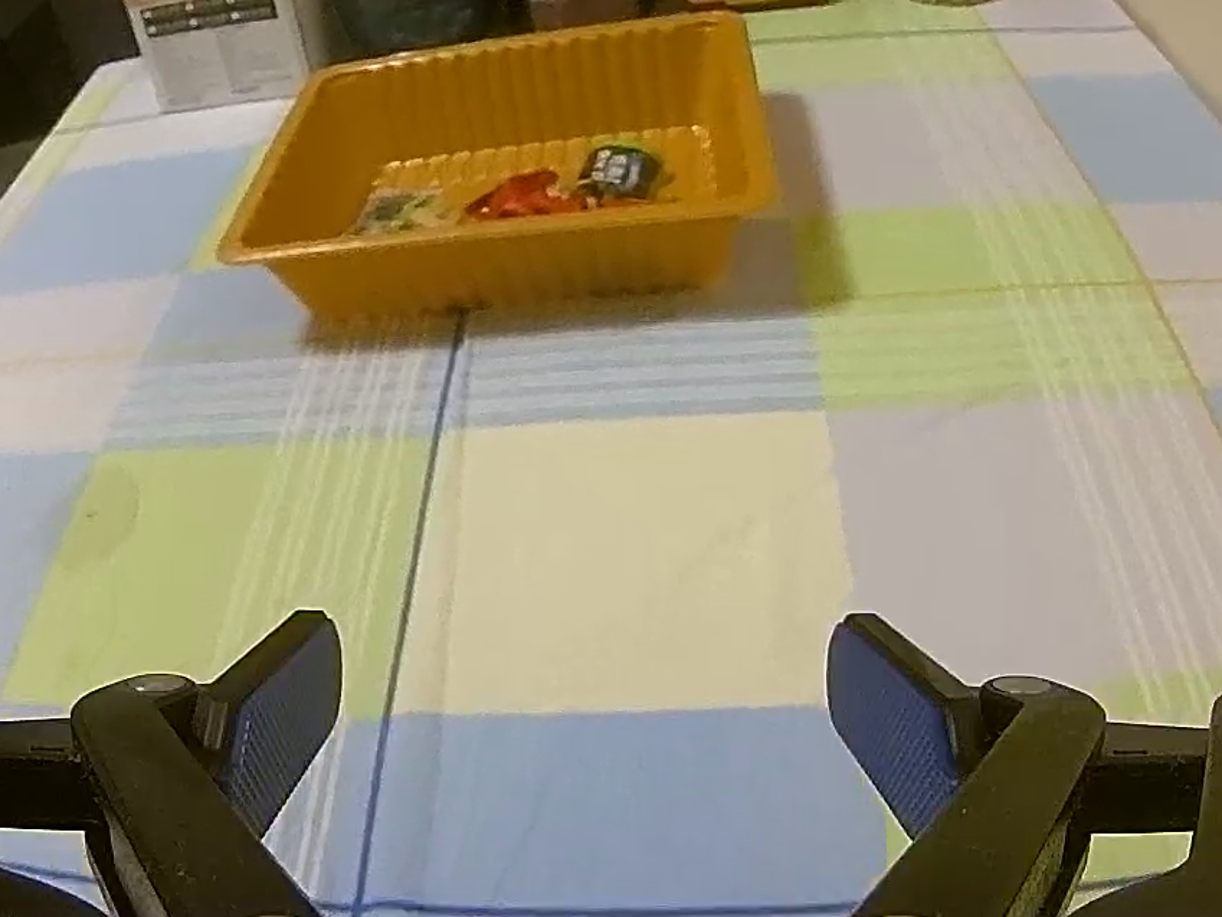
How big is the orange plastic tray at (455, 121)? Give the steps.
Physical span ~ 27.3 cm
Opposite edges: (242, 200), (769, 141)
Apparent span = sqrt((769 - 242)**2 + (200 - 141)**2) = 530 px
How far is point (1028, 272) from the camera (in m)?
0.503
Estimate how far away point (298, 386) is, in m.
0.523
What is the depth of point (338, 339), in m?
0.545
